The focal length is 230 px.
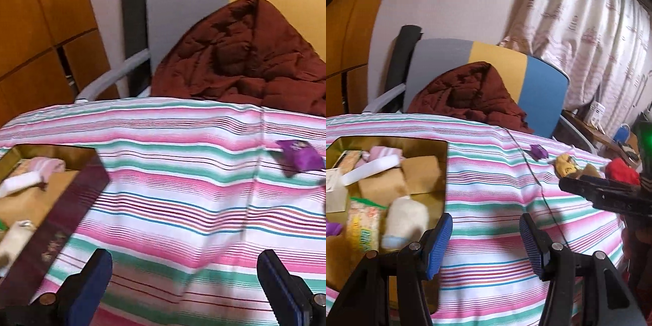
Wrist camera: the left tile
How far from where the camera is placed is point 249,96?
0.628m

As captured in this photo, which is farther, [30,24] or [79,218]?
[30,24]

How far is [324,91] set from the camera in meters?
0.504

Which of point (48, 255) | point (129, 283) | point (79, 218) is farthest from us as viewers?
point (79, 218)

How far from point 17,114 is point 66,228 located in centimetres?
92.9

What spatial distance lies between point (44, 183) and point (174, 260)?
21.9cm

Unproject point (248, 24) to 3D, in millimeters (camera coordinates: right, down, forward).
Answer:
(276, -487, 658)

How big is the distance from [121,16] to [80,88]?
50.6 centimetres

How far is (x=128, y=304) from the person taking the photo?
0.600 ft

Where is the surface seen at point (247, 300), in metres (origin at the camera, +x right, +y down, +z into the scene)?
(0.070, 0.114, 0.160)

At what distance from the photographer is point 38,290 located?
20.7 cm

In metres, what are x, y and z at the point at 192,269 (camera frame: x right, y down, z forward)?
(0.027, 0.102, 0.205)

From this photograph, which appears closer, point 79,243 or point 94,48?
point 79,243

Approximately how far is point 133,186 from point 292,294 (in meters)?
0.247

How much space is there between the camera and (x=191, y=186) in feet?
0.912

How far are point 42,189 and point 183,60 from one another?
74.1 centimetres

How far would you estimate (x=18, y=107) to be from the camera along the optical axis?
3.013 ft

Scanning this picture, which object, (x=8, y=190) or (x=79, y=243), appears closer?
(x=79, y=243)

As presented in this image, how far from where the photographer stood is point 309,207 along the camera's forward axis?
211mm

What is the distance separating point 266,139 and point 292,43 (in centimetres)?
51.3

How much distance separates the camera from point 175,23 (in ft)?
2.772

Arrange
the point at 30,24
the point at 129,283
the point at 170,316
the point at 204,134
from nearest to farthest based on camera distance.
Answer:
the point at 170,316 < the point at 129,283 < the point at 204,134 < the point at 30,24

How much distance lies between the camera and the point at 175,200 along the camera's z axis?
26.6 centimetres
